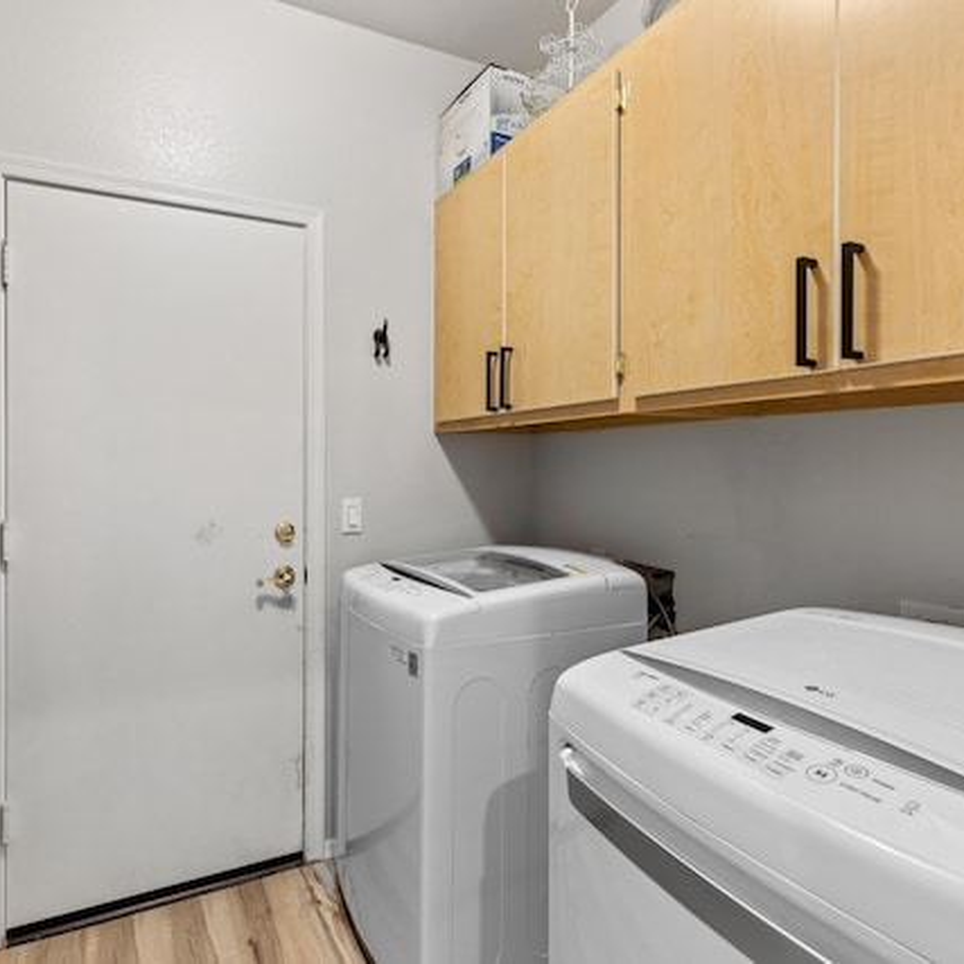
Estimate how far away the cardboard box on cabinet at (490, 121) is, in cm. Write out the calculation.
Opposite edges: (531, 80), (437, 175)
Real span ≈ 39.8 cm
Span in pixels = √((531 − 437)² + (175 − 80)²) = 134 px
Focal length ≈ 640 px
Distance = focal length × real span / span in pixels = 640 × 39.8 / 134 = 190.1 cm
